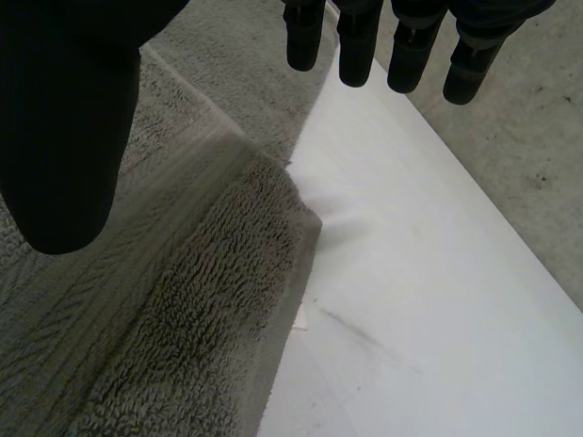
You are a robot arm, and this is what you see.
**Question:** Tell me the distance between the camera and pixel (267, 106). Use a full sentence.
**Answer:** Pixel (267, 106) sits 29.9 cm from the camera.

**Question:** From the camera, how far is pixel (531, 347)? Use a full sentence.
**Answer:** The distance from the camera to pixel (531, 347) is 35.3 cm.

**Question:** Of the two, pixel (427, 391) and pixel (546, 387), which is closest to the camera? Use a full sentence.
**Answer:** Of the two, pixel (427, 391) and pixel (546, 387), the one nearest the camera is pixel (427, 391).

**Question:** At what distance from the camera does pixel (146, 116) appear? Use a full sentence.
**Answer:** By my estimate, pixel (146, 116) is 19.5 cm from the camera.

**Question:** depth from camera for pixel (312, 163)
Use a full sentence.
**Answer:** Measured from the camera, pixel (312, 163) is 29.4 cm away.

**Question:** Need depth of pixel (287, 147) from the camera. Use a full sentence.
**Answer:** Pixel (287, 147) has a depth from the camera of 28.3 cm.

